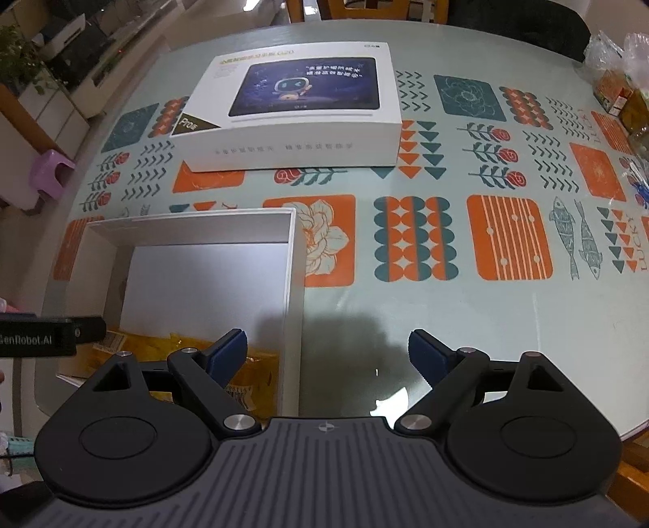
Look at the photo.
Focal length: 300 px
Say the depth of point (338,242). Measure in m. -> 0.297 m
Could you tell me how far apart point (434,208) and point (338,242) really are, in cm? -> 10.9 cm
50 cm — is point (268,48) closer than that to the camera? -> Yes
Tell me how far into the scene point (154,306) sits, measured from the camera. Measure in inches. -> 10.9 in
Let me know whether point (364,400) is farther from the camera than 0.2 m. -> Yes
